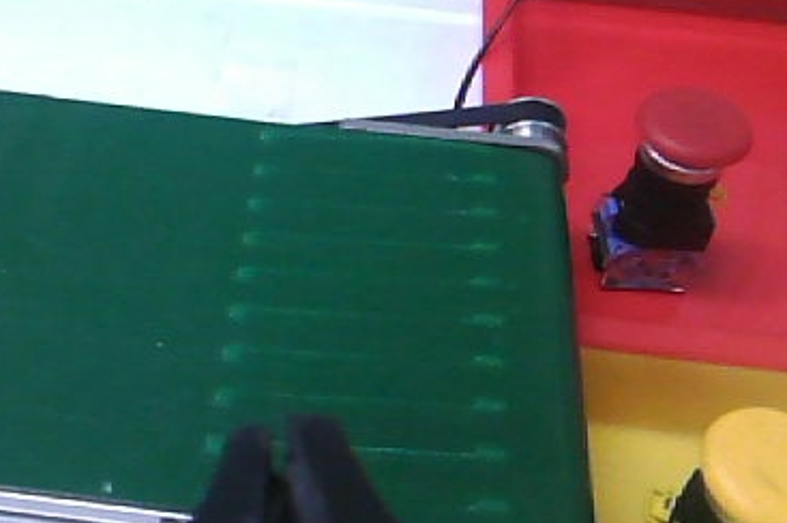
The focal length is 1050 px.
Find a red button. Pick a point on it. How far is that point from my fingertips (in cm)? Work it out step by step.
Where the fingertips would meet: pixel (301, 507), depth ≈ 11.7 cm
Red button: pixel (693, 129), depth ≈ 35.9 cm
Forward = object depth − fingertip depth = 35.9 − 11.7 = 24.2 cm
Right of the fingertips ≈ 13.9 cm
Down from the fingertips ≈ -6.2 cm
Distance = √(forward² + right² + down²) = √(24.2² + 13.9² + (-6.2)²) = 28.6 cm
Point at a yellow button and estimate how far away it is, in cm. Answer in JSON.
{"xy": [779, 483], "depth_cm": 27.1}
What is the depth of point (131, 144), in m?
0.355
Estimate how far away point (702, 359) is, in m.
0.352
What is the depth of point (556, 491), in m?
0.276
